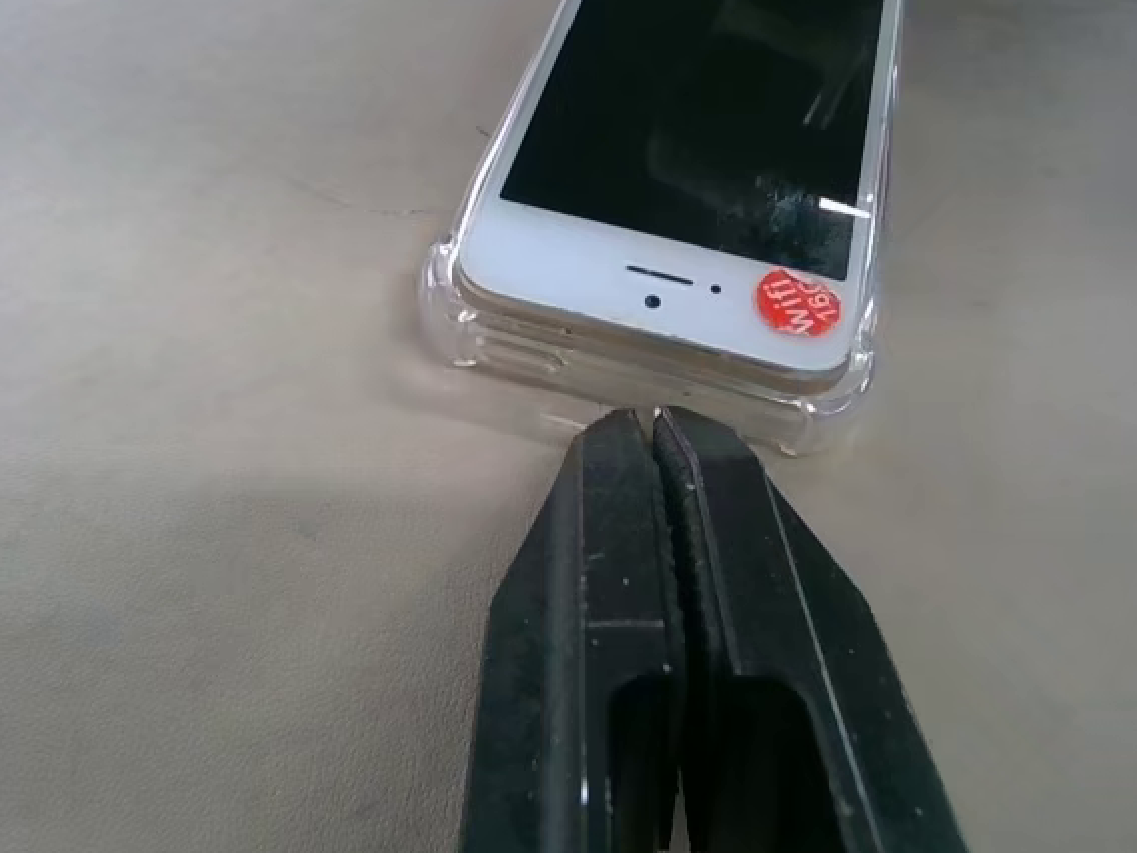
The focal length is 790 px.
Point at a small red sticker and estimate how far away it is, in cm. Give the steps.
Location: (799, 297)
Edge pixels: (755, 290), (837, 322)
Size in the image = sqrt((837 - 755)**2 + (322 - 290)**2) = 88 px
Physical size ~ 1.2 cm
Distance = focal length * physical size / size in the image = 790 * 1.2 / 88 = 10.8 cm
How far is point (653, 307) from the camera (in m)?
0.105
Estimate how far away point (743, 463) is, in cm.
8.1
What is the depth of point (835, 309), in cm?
10.5
